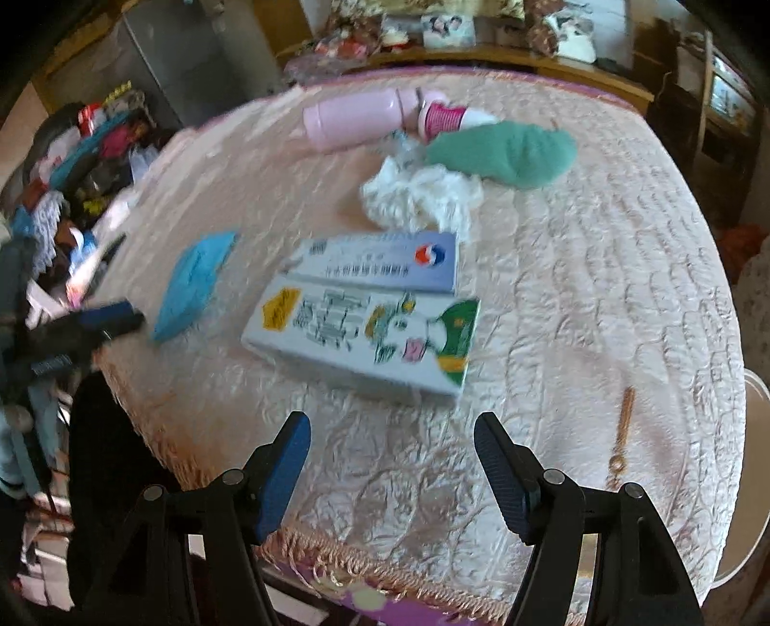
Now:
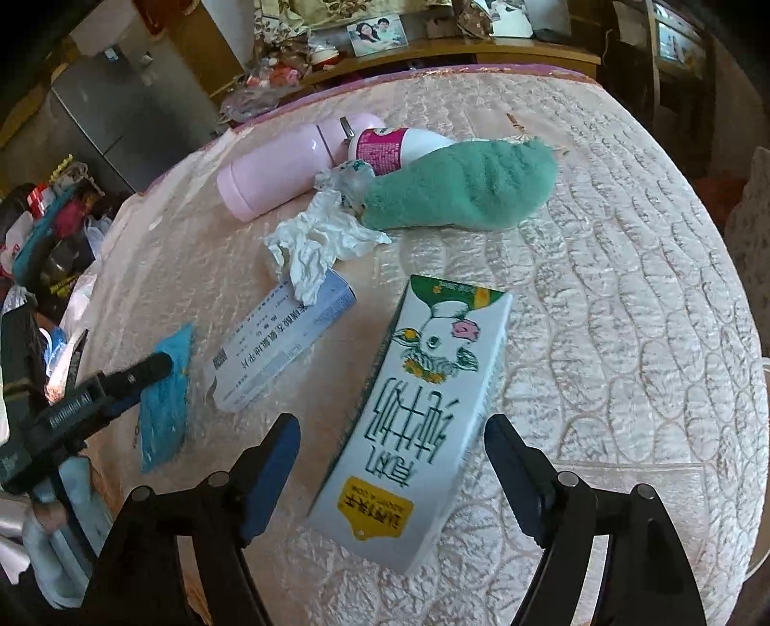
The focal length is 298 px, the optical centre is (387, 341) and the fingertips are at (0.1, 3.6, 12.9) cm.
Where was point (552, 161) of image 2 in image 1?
[574, 145]
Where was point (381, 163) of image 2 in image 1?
[444, 127]
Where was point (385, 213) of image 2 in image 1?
[441, 159]
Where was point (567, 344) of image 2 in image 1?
[567, 266]
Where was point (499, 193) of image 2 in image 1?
[530, 157]
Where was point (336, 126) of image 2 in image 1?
[412, 93]
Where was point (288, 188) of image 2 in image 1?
[364, 133]
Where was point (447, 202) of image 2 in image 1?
[490, 158]
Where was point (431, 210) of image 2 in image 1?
[477, 162]
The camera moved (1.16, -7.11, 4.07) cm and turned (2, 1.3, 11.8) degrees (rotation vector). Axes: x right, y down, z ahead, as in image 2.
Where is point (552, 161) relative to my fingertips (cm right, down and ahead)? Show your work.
Match in image 1: (574, 145)
Lens distortion: too large to triangulate
Depth by eye ≈ 13.1 cm
Right of the camera ≈ 9.7 cm
Down from the camera ≈ -10.6 cm
Offset = (right, down, depth) - fingertips = (9.7, -10.6, 13.1) - (0.1, 3.6, 12.9) = (9.6, -14.2, 0.2) cm
Would closing now pinch that exact spot? no
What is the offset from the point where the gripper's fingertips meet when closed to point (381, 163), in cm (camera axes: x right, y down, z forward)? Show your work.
Match in image 1: (444, 127)
Lens distortion: too large to triangulate
Depth by eye ≈ 19.9 cm
Right of the camera ≈ -0.5 cm
Down from the camera ≈ -13.7 cm
Offset = (right, down, depth) - fingertips = (-0.5, -13.7, 19.9) - (0.1, 3.6, 12.9) = (-0.6, -17.3, 7.0) cm
Would closing now pinch that exact spot? no
